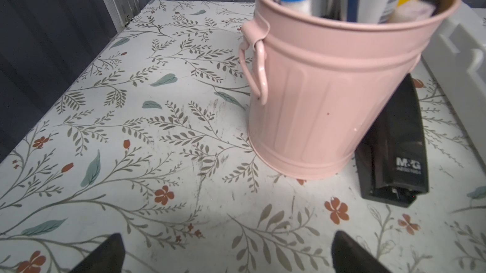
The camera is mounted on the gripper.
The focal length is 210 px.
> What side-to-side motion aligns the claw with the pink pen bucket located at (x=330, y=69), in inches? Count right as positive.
2
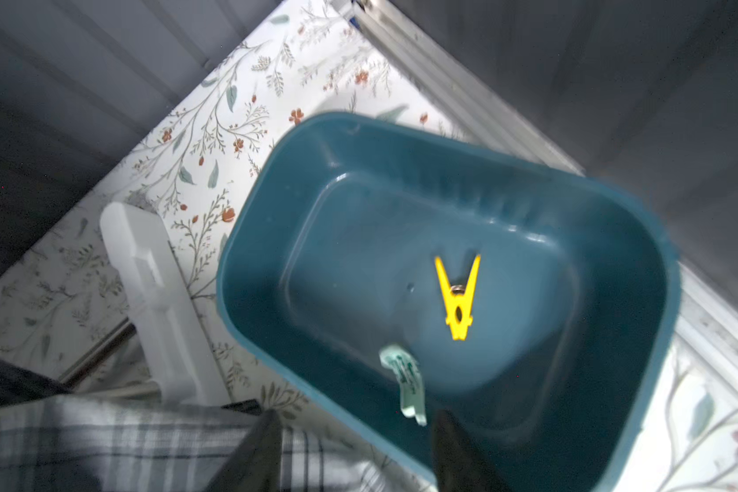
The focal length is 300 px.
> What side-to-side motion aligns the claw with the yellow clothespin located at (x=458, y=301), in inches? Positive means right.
3
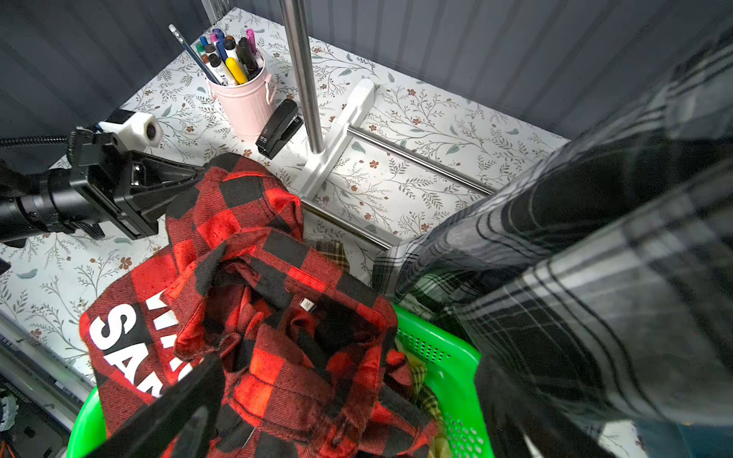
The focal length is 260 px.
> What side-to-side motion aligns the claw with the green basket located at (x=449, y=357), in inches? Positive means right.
4
